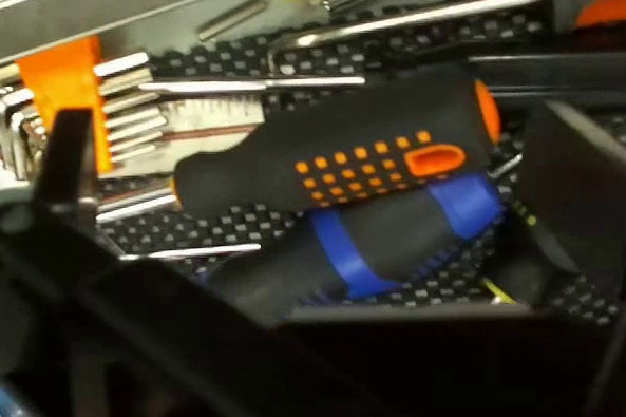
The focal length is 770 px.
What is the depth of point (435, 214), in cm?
24.0
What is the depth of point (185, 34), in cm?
27.5
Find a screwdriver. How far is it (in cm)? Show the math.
Position in the image: (402, 132)
Edges: (285, 112), (309, 208)
Size in the image = √((309 - 285)² + (208 - 112)²) = 99 px
True size ≈ 3.2 cm
Distance from the camera = focal length × true size / size in the image = 770 × 3.2 / 99 = 24.9 cm
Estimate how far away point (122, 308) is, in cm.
8.4
